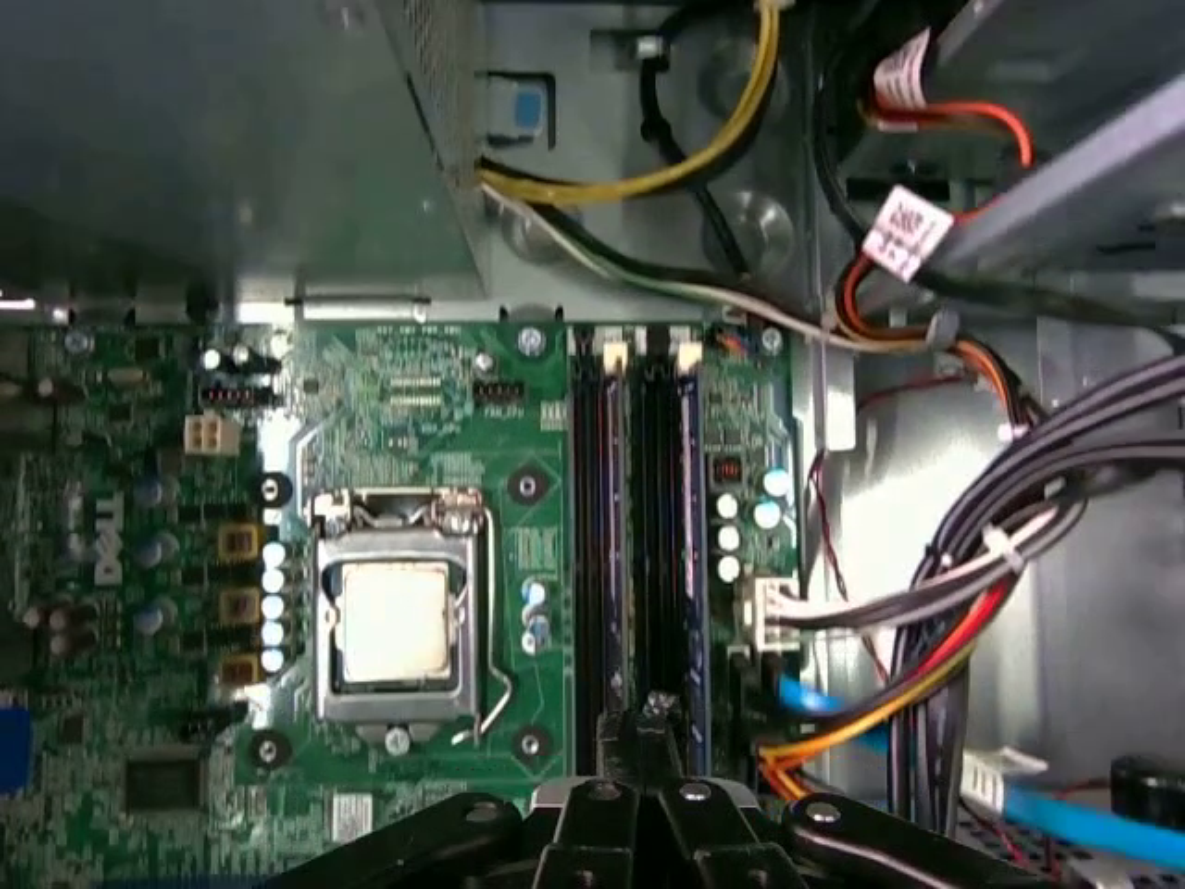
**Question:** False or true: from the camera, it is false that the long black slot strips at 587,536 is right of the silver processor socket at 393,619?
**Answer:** False

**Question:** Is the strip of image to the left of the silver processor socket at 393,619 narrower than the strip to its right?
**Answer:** Yes

